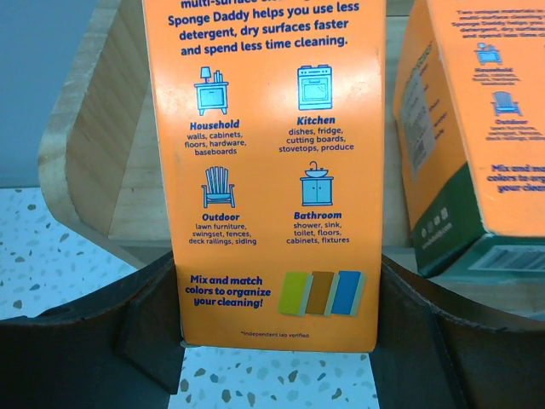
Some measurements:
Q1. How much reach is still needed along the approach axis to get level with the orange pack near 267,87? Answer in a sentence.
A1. That'd be 1.1 cm.

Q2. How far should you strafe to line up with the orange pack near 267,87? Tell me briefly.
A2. Estimate: 0.2 cm left.

